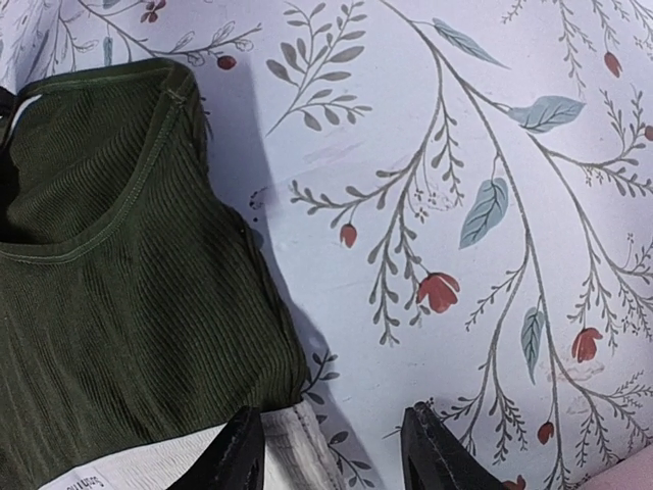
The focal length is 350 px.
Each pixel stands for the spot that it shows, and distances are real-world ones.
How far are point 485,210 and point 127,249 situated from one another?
4.58 inches

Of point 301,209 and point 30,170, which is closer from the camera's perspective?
point 301,209

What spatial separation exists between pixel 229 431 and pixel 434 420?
0.052 m

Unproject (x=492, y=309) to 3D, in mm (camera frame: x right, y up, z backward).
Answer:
(47, -19, -91)

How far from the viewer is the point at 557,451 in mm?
84

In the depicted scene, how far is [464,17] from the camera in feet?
0.308

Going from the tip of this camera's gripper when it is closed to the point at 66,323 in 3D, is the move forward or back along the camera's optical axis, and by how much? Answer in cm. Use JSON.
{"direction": "forward", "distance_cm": 2.1}

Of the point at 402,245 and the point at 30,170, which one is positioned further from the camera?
the point at 30,170

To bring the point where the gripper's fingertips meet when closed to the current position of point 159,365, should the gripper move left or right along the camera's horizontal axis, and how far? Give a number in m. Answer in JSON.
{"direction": "left", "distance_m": 0.058}

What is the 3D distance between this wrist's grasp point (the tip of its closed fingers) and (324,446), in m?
0.014

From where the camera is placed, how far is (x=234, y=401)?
0.323 feet

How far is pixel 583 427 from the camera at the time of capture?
83mm

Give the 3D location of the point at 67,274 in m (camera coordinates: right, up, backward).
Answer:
(-0.107, -0.013, -0.115)

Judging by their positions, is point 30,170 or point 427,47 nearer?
point 427,47

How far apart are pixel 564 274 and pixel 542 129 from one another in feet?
0.146

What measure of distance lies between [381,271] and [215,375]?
0.197 ft

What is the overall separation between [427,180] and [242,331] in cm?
7.0

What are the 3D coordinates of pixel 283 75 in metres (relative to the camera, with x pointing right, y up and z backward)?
(-0.015, 0.055, -0.105)

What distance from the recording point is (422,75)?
0.316ft

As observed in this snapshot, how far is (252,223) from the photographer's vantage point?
10.5 centimetres

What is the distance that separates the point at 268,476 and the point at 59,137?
6.50 inches

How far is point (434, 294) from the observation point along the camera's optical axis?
9.5 cm

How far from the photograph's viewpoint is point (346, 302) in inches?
3.91

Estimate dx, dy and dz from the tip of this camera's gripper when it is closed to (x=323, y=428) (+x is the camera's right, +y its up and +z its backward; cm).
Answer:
(-0.3, -0.6, -0.6)

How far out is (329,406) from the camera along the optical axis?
99 mm
